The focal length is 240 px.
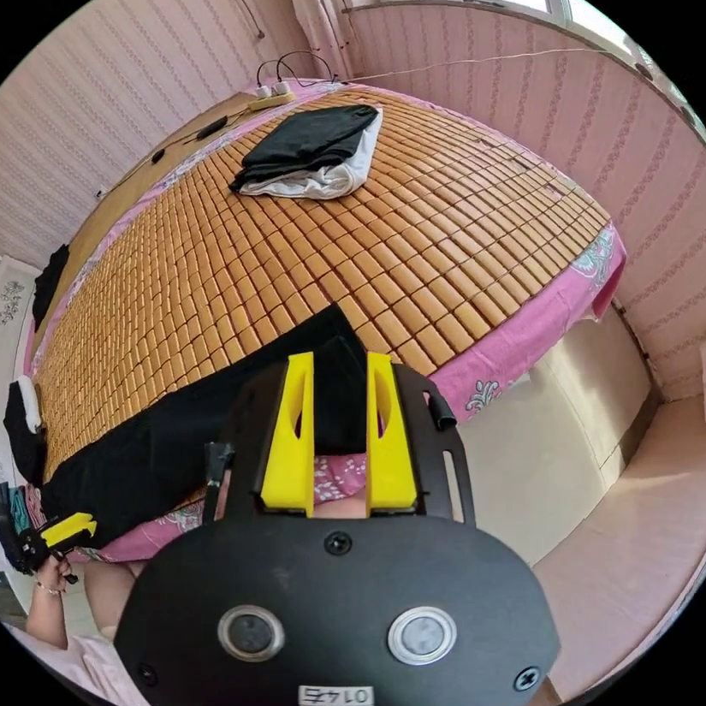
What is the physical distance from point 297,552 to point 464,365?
213 millimetres

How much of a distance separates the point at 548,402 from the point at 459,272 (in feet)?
2.32

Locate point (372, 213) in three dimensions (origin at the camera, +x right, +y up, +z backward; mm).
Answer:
(27, 182, -284)

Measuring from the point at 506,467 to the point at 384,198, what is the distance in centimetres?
78.0

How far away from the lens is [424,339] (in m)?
0.22

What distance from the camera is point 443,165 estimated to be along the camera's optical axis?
11.68 inches

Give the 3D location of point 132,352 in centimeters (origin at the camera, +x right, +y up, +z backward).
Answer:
(-37.1, 0.2, -30.0)

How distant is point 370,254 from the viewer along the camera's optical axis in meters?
0.26

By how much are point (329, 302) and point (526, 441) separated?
758 millimetres

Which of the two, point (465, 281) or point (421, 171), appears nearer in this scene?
point (465, 281)

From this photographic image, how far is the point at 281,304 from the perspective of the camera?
267 millimetres

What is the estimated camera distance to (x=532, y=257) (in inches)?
9.07

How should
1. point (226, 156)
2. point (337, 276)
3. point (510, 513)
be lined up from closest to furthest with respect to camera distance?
point (337, 276), point (226, 156), point (510, 513)

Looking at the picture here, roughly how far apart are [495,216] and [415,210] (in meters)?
0.11

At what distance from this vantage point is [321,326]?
0.24m

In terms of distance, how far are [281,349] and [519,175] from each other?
17.80 inches

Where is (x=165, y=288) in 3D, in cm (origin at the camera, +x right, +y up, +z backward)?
(-32.0, 11.1, -32.7)

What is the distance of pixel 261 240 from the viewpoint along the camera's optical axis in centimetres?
30.4

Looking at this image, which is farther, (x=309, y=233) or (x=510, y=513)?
(x=510, y=513)

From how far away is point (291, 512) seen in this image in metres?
0.06

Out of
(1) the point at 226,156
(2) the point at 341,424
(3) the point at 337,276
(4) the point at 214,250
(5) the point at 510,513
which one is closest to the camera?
(2) the point at 341,424

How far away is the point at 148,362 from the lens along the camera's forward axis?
11.26 inches
